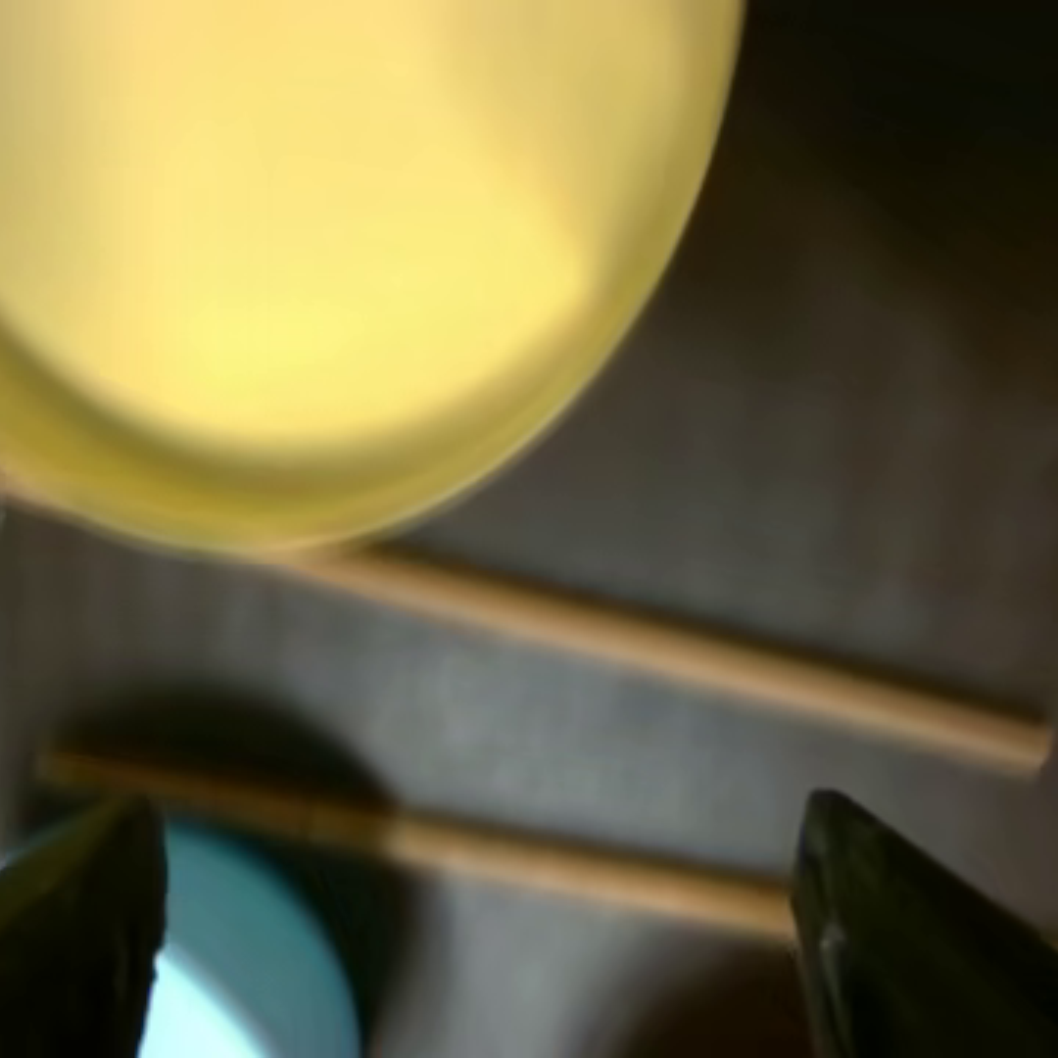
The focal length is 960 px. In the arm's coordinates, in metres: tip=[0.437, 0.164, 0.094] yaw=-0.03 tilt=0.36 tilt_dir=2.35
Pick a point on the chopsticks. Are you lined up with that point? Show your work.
Chopsticks: at (712, 662)
Where the gripper would land: (600, 616)
Error right in the picture ~ 0.022 m
Error up in the picture ~ -0.007 m
Picture right, in the arm's axes = (cos(yaw), sin(yaw)) = (cos(-0.03), sin(-0.03)) = (1.000, -0.030)
Picture up, in the arm's axes = (-sin(yaw), cos(yaw)) = (0.030, 1.000)
Move = error right * picture right + error up * picture up = 0.022 * (1.000, -0.030) + (-0.007) * (0.030, 1.000) = (0.022, -0.008) m
Goal = tip + move = (0.437, 0.164) + (0.022, -0.008) = (0.459, 0.156) m
Length of the move = sqrt(0.022**2 + (-0.008)**2) = 0.023 m
Lined up (within 0.02 m)? 0.023 >= 0.02, so no
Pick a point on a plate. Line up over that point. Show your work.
Plate: at (260, 239)
Where the gripper would land: (600, 616)
Error right in the picture ~ -0.070 m
Error up in the picture ~ 0.073 m
Picture right, in the arm's axes = (cos(yaw), sin(yaw)) = (cos(-0.03), sin(-0.03)) = (1.000, -0.030)
Picture up, in the arm's axes = (-sin(yaw), cos(yaw)) = (0.030, 1.000)
Move = error right * picture right + error up * picture up = -0.070 * (1.000, -0.030) + 0.073 * (0.030, 1.000) = (-0.068, 0.075) m
Goal = tip + move = (0.437, 0.164) + (-0.068, 0.075) = (0.369, 0.239) m
Length of the move = sqrt((-0.068)**2 + 0.075**2) = 0.101 m
Lined up before the move (within 0.02 m)? 0.101 >= 0.02, so no
